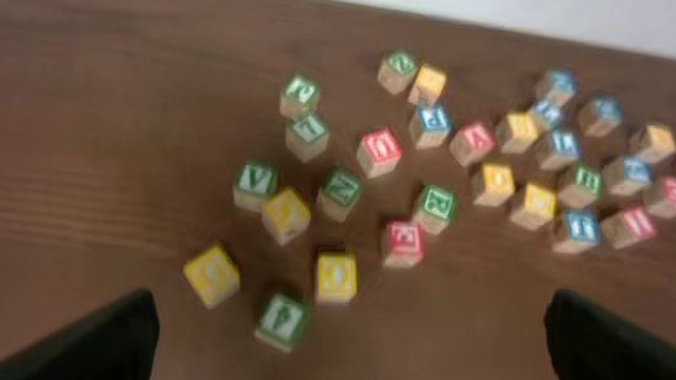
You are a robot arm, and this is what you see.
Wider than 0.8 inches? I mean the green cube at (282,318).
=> yes
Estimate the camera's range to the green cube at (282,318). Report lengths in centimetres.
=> 29.6 centimetres
